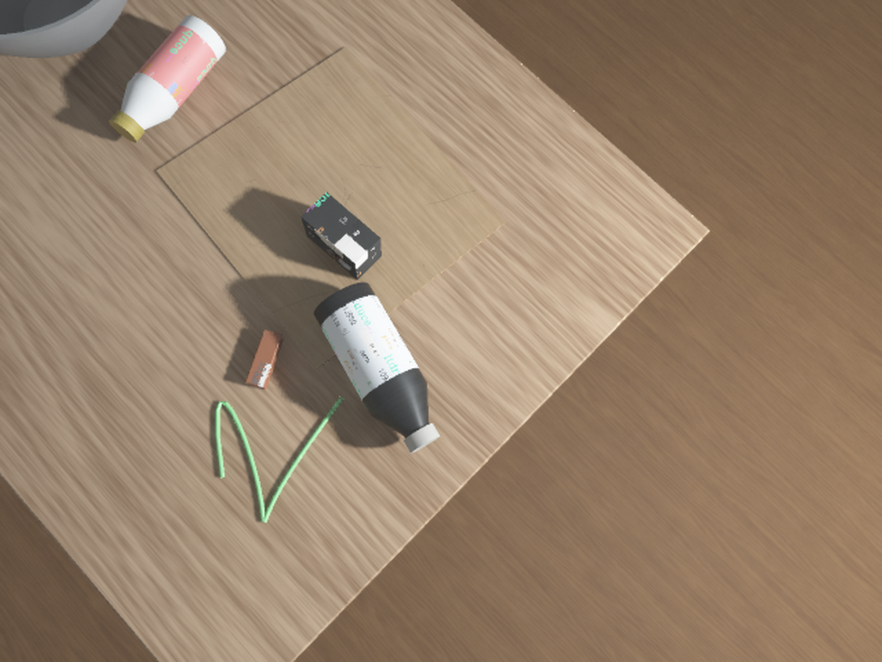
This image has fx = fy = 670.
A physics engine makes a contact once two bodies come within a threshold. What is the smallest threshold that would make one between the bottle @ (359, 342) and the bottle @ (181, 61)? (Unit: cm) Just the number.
26
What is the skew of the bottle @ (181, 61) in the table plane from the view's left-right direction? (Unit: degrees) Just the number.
59
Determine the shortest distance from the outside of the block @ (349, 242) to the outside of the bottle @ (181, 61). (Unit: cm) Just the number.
18
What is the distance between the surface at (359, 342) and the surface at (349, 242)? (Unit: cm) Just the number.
10
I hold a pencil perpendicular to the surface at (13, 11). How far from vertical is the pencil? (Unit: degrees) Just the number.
48
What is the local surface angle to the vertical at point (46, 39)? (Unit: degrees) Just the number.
19
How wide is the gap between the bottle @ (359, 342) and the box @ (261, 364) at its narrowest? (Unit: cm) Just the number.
4
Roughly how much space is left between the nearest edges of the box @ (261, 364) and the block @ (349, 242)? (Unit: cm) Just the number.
9
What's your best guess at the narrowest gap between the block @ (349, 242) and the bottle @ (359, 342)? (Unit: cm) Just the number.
2
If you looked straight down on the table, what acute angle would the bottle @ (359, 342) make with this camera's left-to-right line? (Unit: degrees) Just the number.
59
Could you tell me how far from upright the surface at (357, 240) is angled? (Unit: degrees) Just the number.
90
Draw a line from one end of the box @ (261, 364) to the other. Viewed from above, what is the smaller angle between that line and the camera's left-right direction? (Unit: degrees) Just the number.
75
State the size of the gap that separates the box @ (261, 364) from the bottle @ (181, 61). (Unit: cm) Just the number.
23
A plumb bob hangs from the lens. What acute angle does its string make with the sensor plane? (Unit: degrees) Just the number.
74
